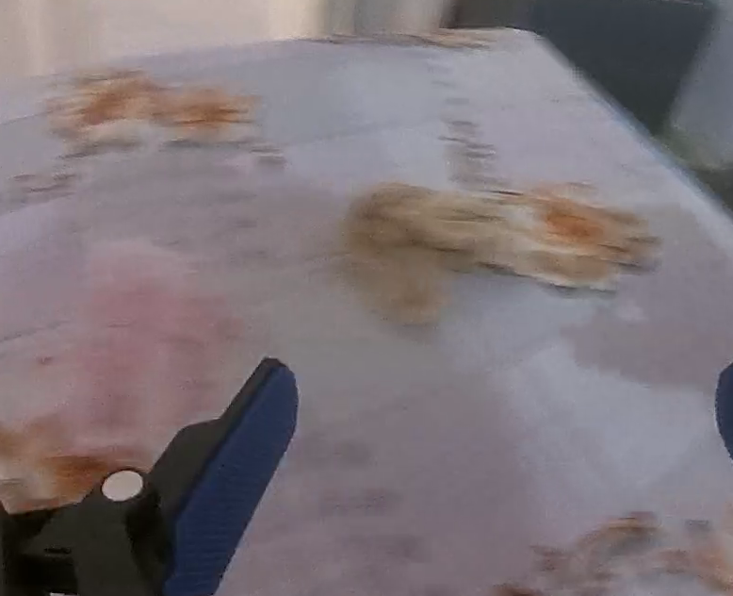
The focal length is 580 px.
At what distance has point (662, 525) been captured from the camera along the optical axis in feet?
0.779

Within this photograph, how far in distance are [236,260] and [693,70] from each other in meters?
1.395

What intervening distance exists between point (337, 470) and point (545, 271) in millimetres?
175

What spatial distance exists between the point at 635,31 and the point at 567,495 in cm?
108.5

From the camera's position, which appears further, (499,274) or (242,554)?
(499,274)

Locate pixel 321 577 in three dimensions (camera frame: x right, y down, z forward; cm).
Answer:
(-2.3, 11.4, 21.9)

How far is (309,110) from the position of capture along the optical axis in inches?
16.24

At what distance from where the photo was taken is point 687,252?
1.179 ft

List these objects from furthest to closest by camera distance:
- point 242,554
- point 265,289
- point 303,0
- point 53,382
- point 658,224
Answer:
point 303,0 → point 658,224 → point 265,289 → point 53,382 → point 242,554

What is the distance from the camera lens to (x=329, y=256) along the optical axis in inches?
12.89

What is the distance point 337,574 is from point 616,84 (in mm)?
1199

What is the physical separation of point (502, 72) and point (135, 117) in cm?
31.8

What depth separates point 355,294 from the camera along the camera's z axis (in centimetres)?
31.4

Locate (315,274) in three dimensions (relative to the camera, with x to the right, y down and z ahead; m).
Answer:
(-0.028, -0.012, 0.319)

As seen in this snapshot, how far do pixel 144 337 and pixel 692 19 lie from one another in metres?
1.243

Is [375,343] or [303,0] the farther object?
[303,0]

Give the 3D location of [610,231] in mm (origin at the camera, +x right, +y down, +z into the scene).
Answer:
(163, -43, 364)

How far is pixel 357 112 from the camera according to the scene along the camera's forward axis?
16.38 inches

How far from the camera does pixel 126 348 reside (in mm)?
276

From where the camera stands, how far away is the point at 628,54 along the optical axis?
1050 millimetres

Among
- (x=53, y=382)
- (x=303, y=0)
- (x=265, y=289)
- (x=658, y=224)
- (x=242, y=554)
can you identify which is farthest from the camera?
(x=303, y=0)

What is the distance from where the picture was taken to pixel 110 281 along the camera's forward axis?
0.985 ft

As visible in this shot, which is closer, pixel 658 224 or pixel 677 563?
pixel 677 563
